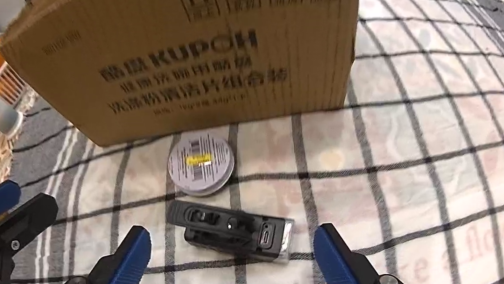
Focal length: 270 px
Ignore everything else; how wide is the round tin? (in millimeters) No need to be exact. 51
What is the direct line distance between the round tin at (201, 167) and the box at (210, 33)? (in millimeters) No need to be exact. 94
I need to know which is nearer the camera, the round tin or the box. box
